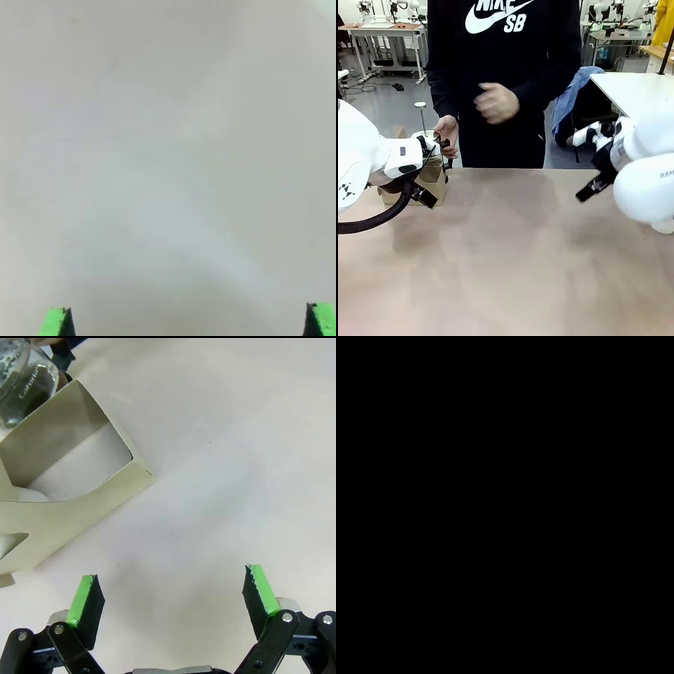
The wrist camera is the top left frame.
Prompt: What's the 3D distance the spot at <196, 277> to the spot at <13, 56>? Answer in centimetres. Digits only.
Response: 21.3

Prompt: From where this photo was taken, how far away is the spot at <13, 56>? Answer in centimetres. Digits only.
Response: 29.2

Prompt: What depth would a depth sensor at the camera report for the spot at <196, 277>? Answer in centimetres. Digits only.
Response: 27.7

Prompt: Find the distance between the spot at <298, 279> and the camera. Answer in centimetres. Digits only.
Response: 28.6

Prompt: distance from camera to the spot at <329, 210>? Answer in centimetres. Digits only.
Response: 30.1

